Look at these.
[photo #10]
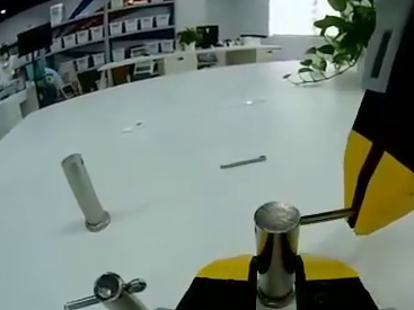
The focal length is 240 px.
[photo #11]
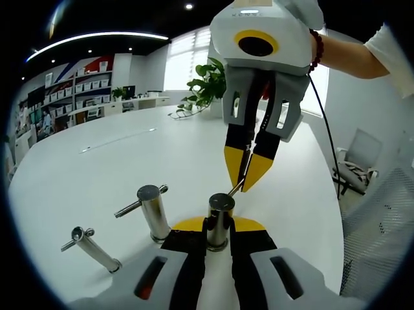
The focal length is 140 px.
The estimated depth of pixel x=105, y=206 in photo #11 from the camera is 13.2 cm.
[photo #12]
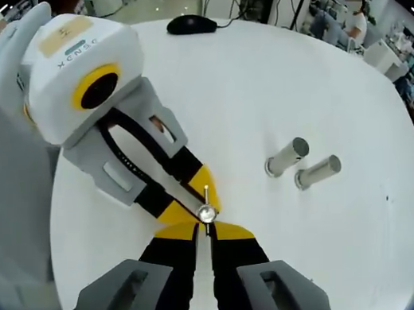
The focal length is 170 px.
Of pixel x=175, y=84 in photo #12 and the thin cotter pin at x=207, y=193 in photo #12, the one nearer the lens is the thin cotter pin at x=207, y=193 in photo #12.
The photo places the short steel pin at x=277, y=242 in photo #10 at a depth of 9.1 cm.
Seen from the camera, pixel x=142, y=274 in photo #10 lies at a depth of 14.7 cm.
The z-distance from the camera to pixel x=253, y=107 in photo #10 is 43.5 cm.
